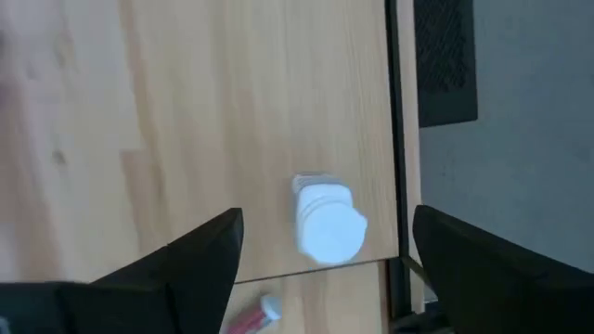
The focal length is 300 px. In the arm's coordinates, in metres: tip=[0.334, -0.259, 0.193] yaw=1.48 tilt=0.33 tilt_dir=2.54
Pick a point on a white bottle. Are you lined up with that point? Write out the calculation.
White bottle: pixel (330, 224)
Going straight down, the gripper lands at: (284, 176)
Error right in the image ≈ 0.019 m
Error up in the image ≈ -0.021 m
Image right, in the arm's axes = (cos(yaw), sin(yaw)) = (cos(1.48), sin(1.48)) = (0.091, 0.996)
Image up, in the arm's axes = (-sin(yaw), cos(yaw)) = (-0.996, 0.091)
Move = error right * image right + error up * image up = 0.019 * (0.091, 0.996) + (-0.021) * (-0.996, 0.091) = (0.023, 0.017) m
Target = tip + move = (0.334, -0.259) + (0.023, 0.017) = (0.357, -0.242) m
Length of the move = sqrt(0.023^2 + 0.017^2) = 0.029 m
Lined up (within 0.02 m)? 0.029 >= 0.02, so no
